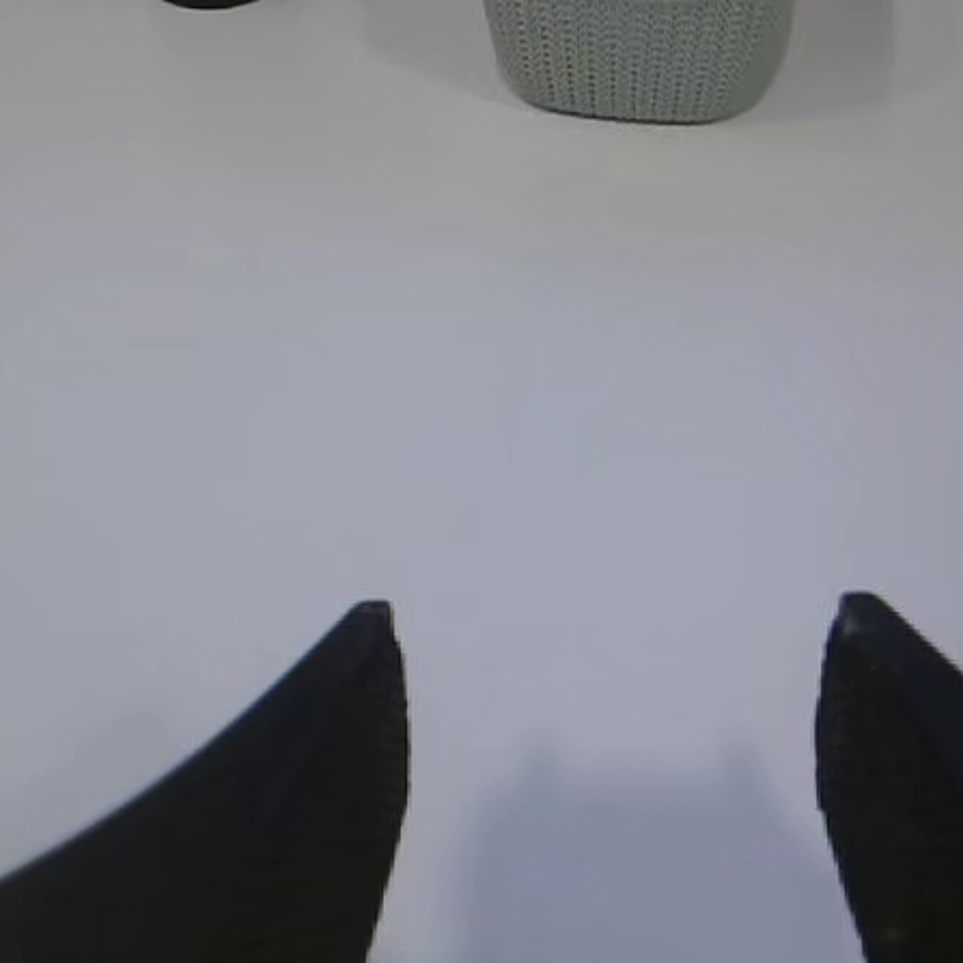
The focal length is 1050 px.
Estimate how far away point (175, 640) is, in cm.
35.3
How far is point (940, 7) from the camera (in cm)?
59.1
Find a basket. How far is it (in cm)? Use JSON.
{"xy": [634, 39], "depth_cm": 47.8}
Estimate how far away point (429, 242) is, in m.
0.471
